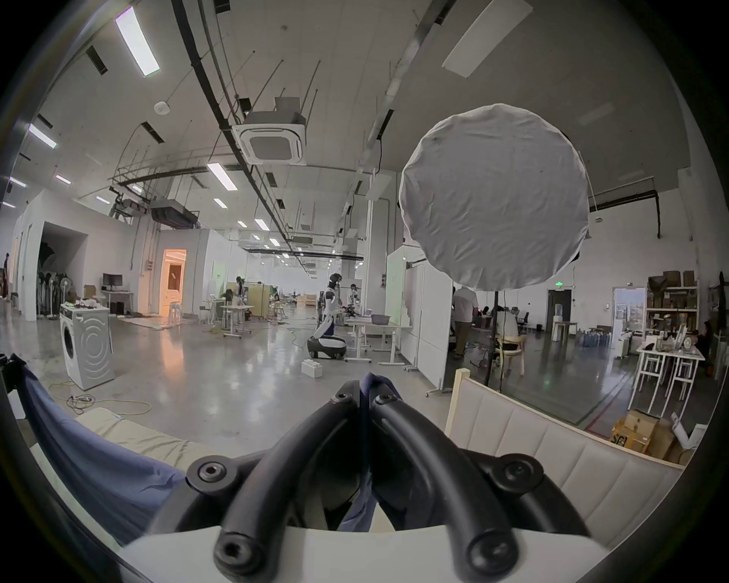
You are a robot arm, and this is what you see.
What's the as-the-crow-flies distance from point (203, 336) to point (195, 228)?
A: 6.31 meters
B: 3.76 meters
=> B: 3.76 meters
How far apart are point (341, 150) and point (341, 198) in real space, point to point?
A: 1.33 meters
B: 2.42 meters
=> B: 2.42 meters
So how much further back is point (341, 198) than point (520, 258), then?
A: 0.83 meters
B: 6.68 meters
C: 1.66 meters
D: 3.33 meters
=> B: 6.68 meters
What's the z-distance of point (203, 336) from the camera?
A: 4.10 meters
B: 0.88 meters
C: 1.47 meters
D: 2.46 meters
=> A: 4.10 meters
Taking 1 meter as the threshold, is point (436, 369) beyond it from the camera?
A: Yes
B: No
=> A: Yes
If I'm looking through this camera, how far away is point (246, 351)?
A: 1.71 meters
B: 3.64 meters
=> B: 3.64 meters
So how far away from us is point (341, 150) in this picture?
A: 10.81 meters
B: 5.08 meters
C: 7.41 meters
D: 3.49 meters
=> B: 5.08 meters
